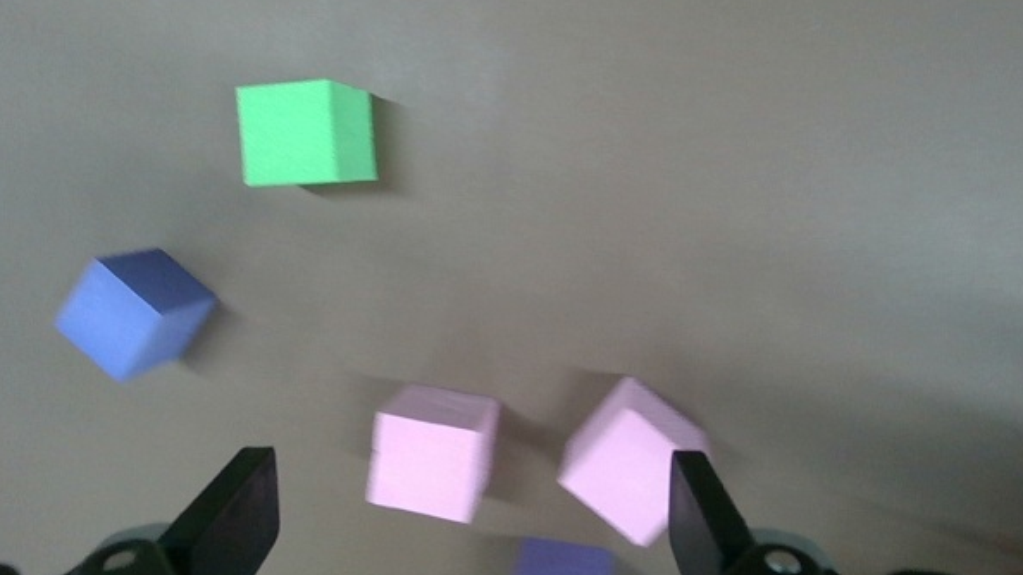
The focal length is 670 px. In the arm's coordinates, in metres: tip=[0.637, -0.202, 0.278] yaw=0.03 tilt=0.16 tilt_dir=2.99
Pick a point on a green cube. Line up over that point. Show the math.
Green cube: at (303, 133)
Where the gripper would land: (568, 303)
Error right in the picture ≈ -0.150 m
Error up in the picture ≈ 0.112 m
Picture right, in the arm's axes = (cos(yaw), sin(yaw)) = (cos(0.03), sin(0.03)) = (1.000, 0.030)
Picture up, in the arm's axes = (-sin(yaw), cos(yaw)) = (-0.030, 1.000)
Move = error right × picture right + error up × picture up = -0.150 × (1.000, 0.030) + 0.112 × (-0.030, 1.000) = (-0.153, 0.107) m
New position = tip + move = (0.637, -0.202) + (-0.153, 0.107) = (0.484, -0.095) m
Length of the move = √((-0.153)² + 0.107²) = 0.187 m
Lined up to begin with (within 0.02 m)? 0.187 ≥ 0.02, so no
